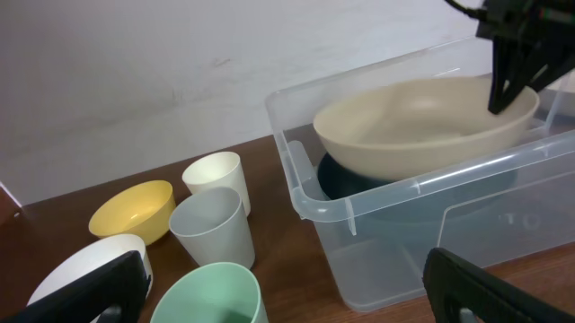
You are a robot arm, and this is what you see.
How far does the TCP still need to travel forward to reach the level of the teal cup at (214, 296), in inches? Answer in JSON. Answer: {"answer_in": 3.6}
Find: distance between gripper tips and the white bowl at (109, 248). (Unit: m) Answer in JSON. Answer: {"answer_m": 0.349}
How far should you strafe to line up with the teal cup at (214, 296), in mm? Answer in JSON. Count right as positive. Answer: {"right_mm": -59}
